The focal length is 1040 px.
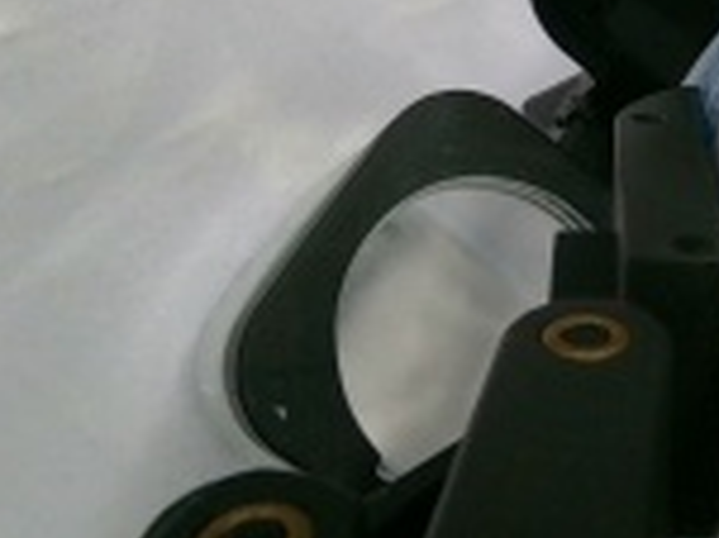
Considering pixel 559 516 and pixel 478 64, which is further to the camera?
pixel 478 64

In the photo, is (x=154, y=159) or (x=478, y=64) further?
(x=478, y=64)

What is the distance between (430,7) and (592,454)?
0.749 feet

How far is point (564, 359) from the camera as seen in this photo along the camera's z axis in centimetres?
7.3

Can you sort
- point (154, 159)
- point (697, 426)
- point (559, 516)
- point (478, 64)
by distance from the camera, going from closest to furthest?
point (559, 516) → point (697, 426) → point (154, 159) → point (478, 64)

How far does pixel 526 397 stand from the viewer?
2.73 inches

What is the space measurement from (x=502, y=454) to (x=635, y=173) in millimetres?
39

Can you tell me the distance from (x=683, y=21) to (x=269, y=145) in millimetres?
124

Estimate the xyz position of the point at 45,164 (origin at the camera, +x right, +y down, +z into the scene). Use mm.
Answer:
(-67, -24, 251)

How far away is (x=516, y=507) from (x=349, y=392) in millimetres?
203

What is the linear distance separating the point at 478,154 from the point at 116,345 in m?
0.104

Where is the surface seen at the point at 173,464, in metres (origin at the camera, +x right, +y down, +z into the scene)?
(-0.039, 0.043, 0.252)

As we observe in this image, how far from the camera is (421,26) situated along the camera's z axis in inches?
10.84

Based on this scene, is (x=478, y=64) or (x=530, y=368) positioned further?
(x=478, y=64)

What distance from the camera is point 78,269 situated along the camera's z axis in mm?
250

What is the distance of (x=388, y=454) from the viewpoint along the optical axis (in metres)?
0.263

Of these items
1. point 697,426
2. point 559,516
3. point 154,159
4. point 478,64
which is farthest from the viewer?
point 478,64

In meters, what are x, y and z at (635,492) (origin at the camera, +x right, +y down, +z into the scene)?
(0.016, 0.013, 0.060)

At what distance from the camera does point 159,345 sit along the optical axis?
9.96 inches

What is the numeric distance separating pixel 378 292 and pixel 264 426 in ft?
0.315

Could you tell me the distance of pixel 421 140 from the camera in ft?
0.608

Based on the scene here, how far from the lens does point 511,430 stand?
0.066 meters

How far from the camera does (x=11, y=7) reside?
0.827 ft
